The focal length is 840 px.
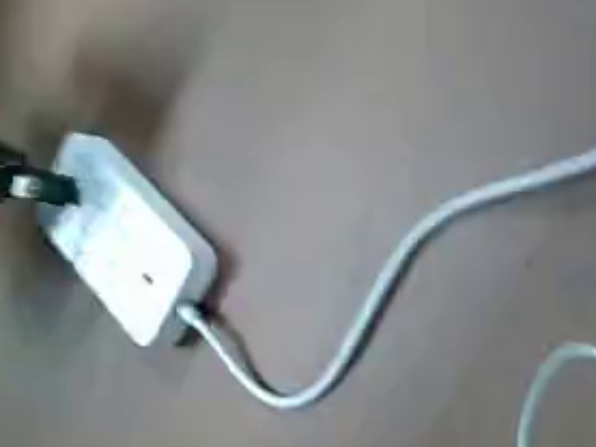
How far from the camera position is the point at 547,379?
0.441 meters

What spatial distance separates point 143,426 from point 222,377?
0.317 feet

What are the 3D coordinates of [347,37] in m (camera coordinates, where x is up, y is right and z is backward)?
(0.120, 0.033, -0.552)

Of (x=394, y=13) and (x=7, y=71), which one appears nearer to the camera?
(x=394, y=13)

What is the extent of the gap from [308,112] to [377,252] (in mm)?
112

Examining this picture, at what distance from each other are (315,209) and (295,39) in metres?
0.118

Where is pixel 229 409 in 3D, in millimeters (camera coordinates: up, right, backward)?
(-134, -49, -595)

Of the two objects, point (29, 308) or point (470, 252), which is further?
point (29, 308)

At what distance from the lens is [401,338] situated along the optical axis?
1.655 ft

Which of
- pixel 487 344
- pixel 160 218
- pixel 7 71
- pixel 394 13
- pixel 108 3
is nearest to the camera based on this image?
pixel 487 344

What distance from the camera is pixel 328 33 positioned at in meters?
0.563

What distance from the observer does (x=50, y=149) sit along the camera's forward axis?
759mm

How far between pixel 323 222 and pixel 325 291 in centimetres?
4.5

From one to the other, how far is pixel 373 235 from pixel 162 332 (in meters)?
0.184

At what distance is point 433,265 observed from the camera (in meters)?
0.494

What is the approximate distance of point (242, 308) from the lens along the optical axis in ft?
1.947

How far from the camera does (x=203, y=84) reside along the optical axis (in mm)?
638

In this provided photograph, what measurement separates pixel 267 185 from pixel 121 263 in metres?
0.134

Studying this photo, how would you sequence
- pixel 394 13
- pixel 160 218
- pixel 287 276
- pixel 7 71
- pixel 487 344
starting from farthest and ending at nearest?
pixel 7 71 > pixel 160 218 > pixel 287 276 > pixel 394 13 > pixel 487 344

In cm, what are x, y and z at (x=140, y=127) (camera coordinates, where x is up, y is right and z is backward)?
(7.4, -12.2, -68.1)

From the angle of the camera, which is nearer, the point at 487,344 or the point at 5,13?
the point at 487,344

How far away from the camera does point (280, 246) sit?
1.887 feet

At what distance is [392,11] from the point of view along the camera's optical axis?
530mm
